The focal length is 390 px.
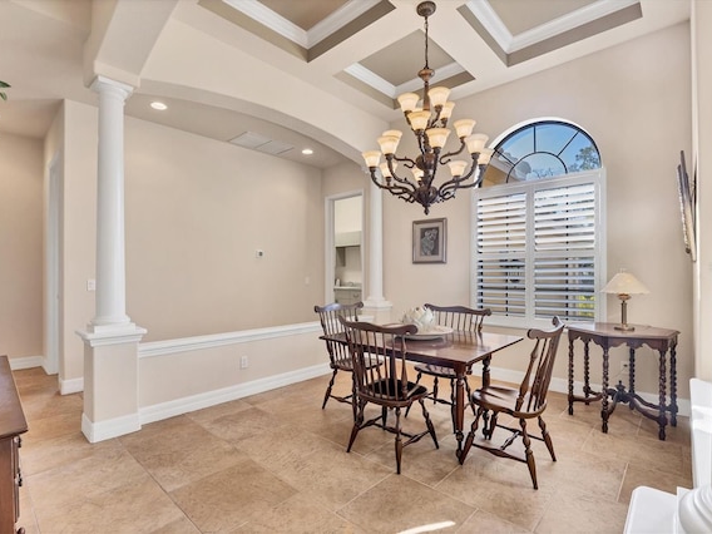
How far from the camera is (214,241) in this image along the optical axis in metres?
5.54

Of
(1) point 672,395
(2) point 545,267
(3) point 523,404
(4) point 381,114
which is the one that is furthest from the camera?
(4) point 381,114

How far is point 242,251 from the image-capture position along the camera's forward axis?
231 inches

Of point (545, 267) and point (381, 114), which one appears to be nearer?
point (545, 267)

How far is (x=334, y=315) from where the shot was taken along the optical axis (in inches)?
149

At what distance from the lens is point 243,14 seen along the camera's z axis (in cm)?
324

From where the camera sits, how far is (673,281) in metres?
3.39

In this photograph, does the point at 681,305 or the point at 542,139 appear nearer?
the point at 681,305

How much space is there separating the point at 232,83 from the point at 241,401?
2981mm

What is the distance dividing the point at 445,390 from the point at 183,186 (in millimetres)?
4181

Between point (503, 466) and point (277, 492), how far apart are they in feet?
4.70

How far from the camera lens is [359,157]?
5067 millimetres

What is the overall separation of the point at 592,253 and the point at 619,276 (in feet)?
1.88

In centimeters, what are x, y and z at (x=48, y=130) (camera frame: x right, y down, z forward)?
(-378, -167, 475)

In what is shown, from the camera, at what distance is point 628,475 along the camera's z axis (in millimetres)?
2424

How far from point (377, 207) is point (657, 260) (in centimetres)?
314

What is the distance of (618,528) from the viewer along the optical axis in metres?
1.96

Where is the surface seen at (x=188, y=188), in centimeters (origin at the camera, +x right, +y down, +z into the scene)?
(-227, -106, 526)

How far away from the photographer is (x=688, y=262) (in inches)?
131

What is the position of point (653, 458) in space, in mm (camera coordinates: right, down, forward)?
(1990, 1280, 2630)

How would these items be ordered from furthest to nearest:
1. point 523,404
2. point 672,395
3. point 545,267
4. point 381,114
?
1. point 381,114
2. point 545,267
3. point 672,395
4. point 523,404

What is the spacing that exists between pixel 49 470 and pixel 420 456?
2.41 metres

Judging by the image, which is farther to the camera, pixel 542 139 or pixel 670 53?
pixel 542 139
